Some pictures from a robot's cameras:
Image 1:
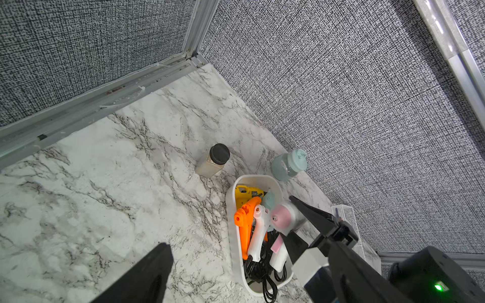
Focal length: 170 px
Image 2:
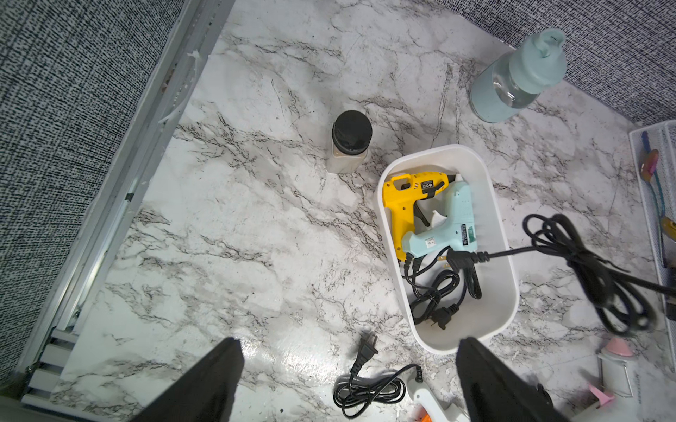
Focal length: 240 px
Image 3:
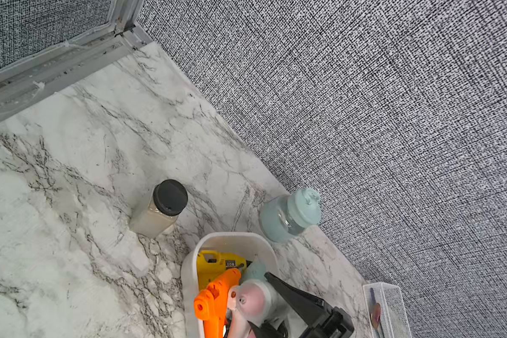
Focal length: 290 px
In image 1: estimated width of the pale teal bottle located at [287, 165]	76 mm.
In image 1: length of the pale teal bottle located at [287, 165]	115 mm.
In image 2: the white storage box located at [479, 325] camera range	338 mm.
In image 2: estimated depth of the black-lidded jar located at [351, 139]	249 mm.
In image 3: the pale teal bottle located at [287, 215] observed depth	516 mm.
